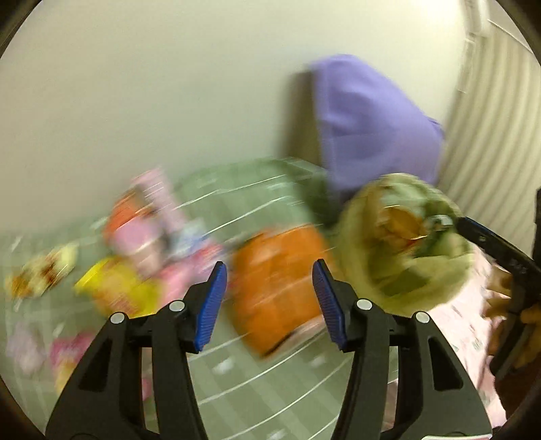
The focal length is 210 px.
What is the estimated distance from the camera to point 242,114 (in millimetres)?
288

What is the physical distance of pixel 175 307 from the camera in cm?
7.4

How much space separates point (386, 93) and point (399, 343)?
1.523ft

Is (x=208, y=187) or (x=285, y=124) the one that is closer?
(x=208, y=187)

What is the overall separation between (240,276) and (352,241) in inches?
5.74

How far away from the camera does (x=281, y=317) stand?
0.631 feet

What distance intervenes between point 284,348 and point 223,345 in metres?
0.062

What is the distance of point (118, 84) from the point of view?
6.08 inches

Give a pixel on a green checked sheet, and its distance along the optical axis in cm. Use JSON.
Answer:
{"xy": [271, 389], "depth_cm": 14.6}

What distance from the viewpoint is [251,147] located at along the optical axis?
33.9cm

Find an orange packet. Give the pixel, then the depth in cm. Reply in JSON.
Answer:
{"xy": [277, 288], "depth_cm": 20.7}

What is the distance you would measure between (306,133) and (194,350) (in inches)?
14.61

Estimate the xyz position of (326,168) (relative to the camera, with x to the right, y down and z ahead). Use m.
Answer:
(0.100, -0.086, 0.342)

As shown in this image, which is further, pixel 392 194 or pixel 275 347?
pixel 392 194

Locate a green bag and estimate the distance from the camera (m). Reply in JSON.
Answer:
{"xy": [406, 244], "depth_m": 0.207}

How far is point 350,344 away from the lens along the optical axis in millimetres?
63

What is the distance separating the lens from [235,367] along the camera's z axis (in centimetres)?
16.7

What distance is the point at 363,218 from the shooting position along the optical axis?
24.8 centimetres

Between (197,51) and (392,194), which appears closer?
(197,51)

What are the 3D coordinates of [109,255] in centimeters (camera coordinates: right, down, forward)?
(-21.5, 5.0, 21.9)
